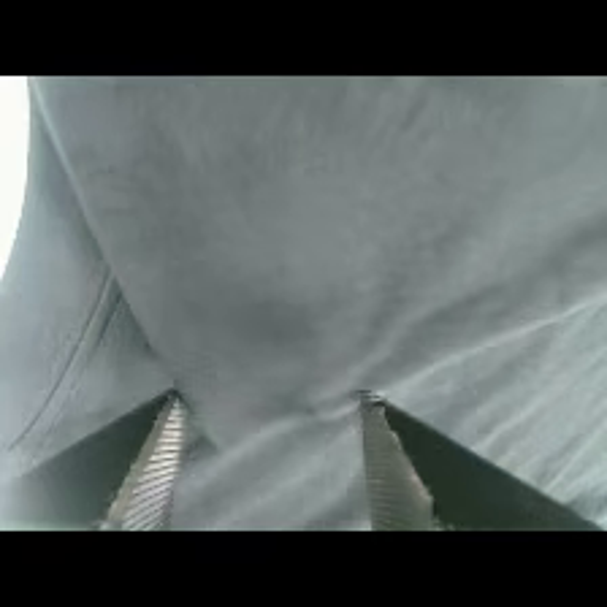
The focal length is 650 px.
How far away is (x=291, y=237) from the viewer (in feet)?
0.63

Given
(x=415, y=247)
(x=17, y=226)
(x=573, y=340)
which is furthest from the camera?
(x=573, y=340)

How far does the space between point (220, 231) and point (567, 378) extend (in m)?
0.21

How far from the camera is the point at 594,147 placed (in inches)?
9.00

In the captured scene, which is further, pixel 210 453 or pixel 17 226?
pixel 210 453

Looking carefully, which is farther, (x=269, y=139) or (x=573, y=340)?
(x=573, y=340)

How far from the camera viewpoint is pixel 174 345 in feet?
0.64

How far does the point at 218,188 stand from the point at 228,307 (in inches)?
1.55

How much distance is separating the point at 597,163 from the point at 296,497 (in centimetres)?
17.0

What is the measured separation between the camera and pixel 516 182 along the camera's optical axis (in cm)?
22.1

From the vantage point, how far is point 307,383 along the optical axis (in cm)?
23.0

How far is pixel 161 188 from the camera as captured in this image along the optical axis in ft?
0.54

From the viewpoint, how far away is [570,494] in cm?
38.1

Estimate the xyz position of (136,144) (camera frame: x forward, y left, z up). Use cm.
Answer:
(15.6, 3.5, 4.1)

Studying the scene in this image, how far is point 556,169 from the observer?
0.742ft

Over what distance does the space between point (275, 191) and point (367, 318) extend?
65 millimetres

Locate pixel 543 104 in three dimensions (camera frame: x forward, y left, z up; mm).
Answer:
(207, -83, 67)

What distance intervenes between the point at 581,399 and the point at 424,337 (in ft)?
0.43

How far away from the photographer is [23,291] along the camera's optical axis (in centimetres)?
16.4

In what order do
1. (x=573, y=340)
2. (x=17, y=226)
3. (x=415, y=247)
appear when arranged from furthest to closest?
(x=573, y=340) → (x=415, y=247) → (x=17, y=226)

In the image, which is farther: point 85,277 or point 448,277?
point 448,277

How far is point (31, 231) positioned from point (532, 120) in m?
0.16

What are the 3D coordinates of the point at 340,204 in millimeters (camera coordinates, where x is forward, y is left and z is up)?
(193, -17, 32)
